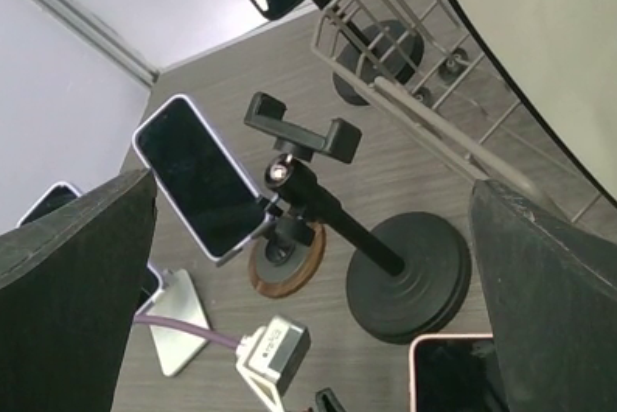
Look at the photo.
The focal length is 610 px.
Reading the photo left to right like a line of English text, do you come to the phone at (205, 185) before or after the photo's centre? Before
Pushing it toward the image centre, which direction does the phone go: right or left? Right
